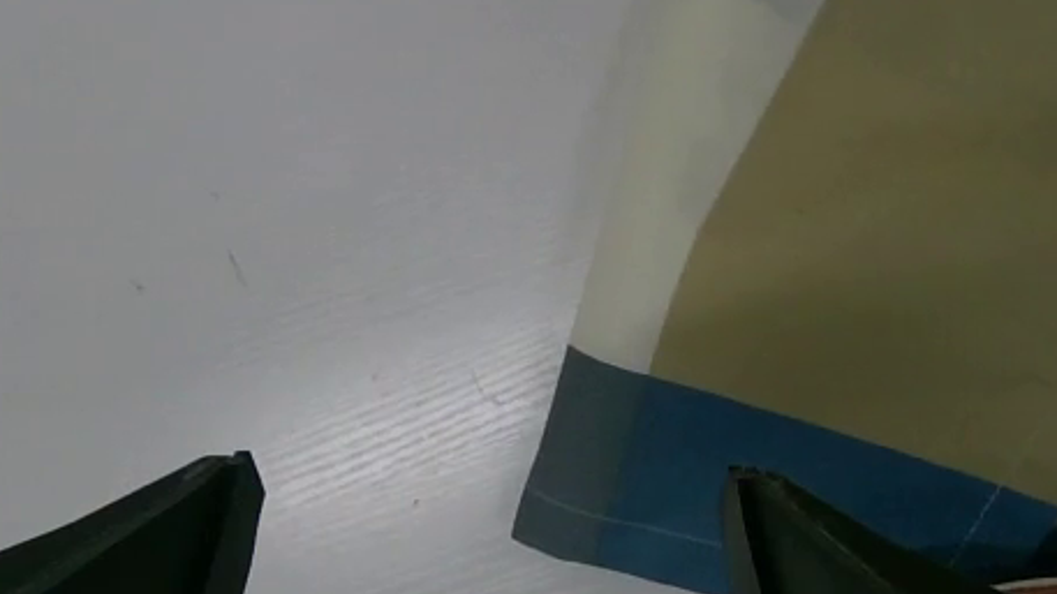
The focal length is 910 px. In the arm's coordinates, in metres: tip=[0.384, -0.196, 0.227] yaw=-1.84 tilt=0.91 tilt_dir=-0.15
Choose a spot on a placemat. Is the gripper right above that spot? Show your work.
Placemat: pixel (937, 236)
Where the gripper would land: (584, 437)
Offset right in the picture ≈ 0.117 m
Offset up in the picture ≈ 0.066 m
Picture right, in the arm's axes = (cos(yaw), sin(yaw)) = (cos(-1.84), sin(-1.84)) = (-0.266, -0.964)
Picture up, in the arm's axes = (-sin(yaw), cos(yaw)) = (0.964, -0.266)
Move = offset right × picture right + offset up × picture up = 0.117 × (-0.266, -0.964) + 0.066 × (0.964, -0.266) = (0.033, -0.130) m
New position = tip + move = (0.384, -0.196) + (0.033, -0.130) = (0.417, -0.326) m
Length of the move = √(0.033² + (-0.130)²) = 0.134 m
Lined up (within 0.02 m)? 0.134 ≥ 0.02, so no
